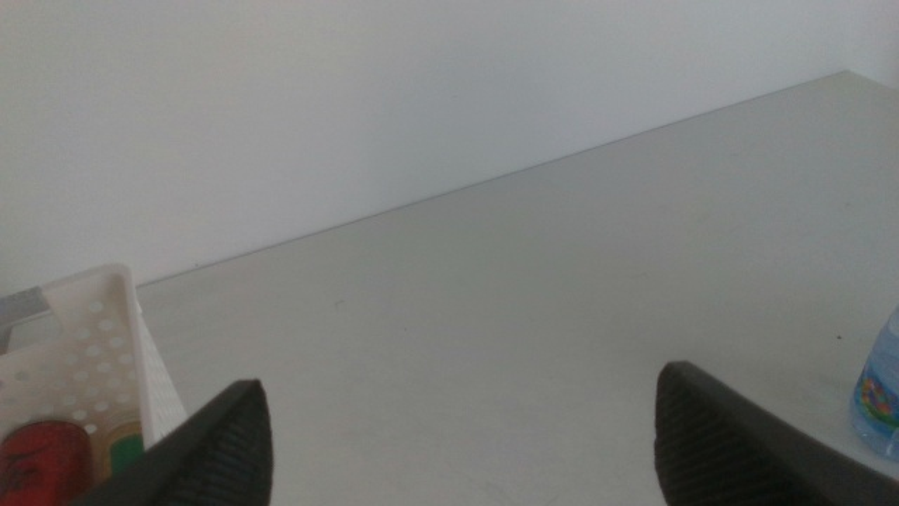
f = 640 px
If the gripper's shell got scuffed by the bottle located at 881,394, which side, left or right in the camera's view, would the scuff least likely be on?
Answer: left
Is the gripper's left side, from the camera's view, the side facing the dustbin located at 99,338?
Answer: yes
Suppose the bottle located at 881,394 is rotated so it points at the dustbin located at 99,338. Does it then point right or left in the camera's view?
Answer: left
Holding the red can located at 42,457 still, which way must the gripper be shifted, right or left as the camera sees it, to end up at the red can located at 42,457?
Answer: left
